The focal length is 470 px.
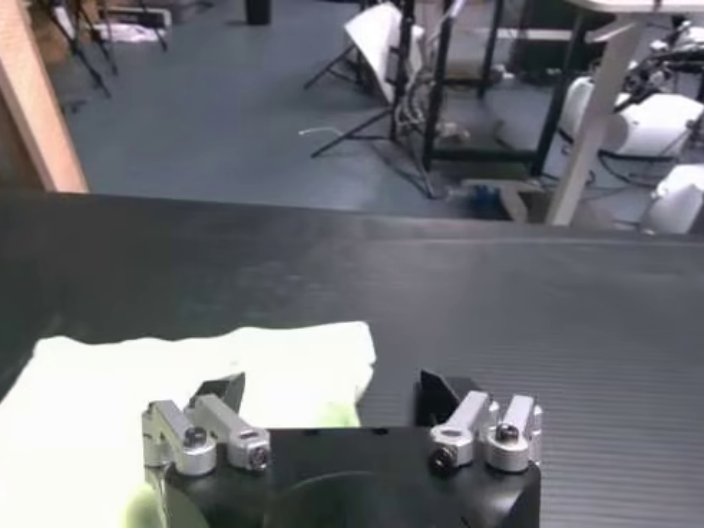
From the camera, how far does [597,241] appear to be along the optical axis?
1.062 feet

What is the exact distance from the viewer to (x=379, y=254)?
11.86 inches

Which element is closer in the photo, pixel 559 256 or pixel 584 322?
pixel 584 322

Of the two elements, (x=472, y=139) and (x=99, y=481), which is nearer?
(x=99, y=481)

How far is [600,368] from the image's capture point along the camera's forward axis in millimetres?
240

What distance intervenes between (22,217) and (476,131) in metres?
2.42

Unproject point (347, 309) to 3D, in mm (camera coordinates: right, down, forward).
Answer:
(-3, 25, 262)

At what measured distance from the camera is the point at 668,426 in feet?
0.71

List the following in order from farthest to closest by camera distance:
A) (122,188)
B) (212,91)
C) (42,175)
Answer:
(212,91) > (122,188) > (42,175)

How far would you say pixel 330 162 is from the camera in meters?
2.18

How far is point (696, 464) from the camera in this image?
20.3 centimetres

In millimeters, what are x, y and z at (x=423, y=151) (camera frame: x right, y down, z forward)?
(297, -473, 2031)

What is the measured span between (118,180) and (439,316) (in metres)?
2.09

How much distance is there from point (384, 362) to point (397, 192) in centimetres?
177.3

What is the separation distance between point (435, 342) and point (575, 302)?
0.295ft

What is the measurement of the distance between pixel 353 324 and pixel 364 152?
209.4cm

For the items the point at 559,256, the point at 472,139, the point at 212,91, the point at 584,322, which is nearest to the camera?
the point at 584,322

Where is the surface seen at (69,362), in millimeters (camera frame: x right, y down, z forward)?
(-138, 48, 219)

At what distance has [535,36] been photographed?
321.5 centimetres

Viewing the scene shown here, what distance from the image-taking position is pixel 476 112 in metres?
2.71

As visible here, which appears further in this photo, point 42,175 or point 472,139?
point 472,139

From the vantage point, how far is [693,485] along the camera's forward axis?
0.20 m

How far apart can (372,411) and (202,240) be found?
16.3cm
